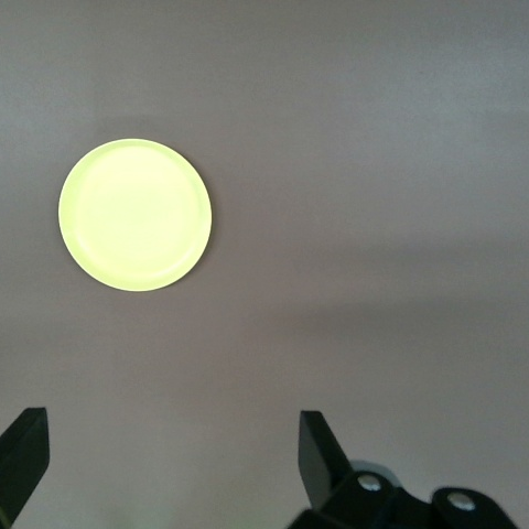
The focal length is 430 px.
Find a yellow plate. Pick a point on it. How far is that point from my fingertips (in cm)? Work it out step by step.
Where the fingertips would meet: pixel (178, 421), depth ~ 16.4 cm
Yellow plate: pixel (133, 198), depth ~ 52.0 cm
Ahead = object depth - fingertip depth = 52.0 - 16.4 = 35.6 cm
Right of the fingertips ~ -7.8 cm
Down from the fingertips ~ -14.2 cm
Straight-line distance = sqrt(ahead**2 + right**2 + down**2) = sqrt(35.6**2 + (-7.8)**2 + (-14.2)**2) = 39.1 cm
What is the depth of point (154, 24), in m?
0.482
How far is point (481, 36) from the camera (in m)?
0.483
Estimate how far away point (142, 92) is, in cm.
49.8
